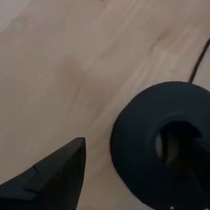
Depth to pixel column 119, row 56, please.
=> 15.5 centimetres
Which one is more in the foreground, pixel column 78, row 40 or pixel column 41, row 176?
=> Pixel column 41, row 176
Which of these two is further from the camera: pixel column 173, row 40, pixel column 70, row 167?
=> Pixel column 173, row 40
I need to know if pixel column 106, row 157 is closer than 8 centimetres to the camera.
=> Nope
Camera distance of pixel column 57, row 148?
=> 14.3 centimetres
